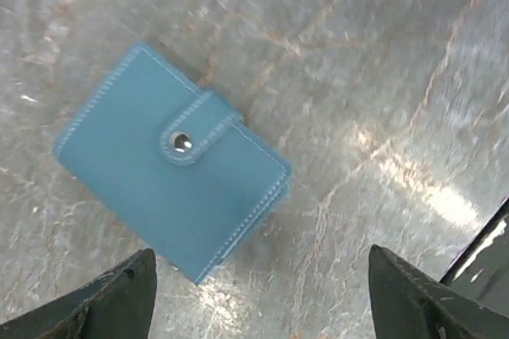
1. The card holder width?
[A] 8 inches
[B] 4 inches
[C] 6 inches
B
